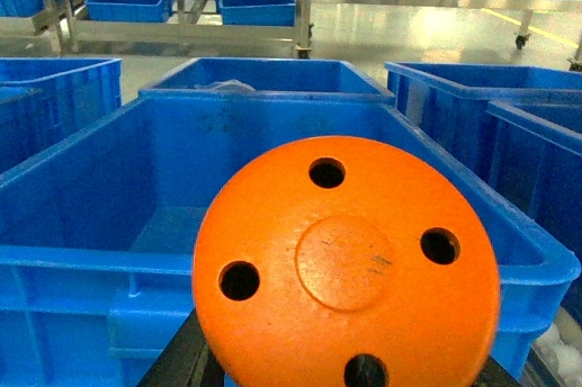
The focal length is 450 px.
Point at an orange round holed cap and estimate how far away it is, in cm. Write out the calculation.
Location: (347, 270)
Endpoints: (194, 286), (498, 286)
Span in the image = 498 - 194 = 304 px
True span ≈ 4.4 cm
Depth = focal length · true span / span in the image = 450 · 4.4 / 304 = 6.5 cm
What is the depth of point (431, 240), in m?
0.065
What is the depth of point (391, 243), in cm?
6.3
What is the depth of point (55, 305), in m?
0.203
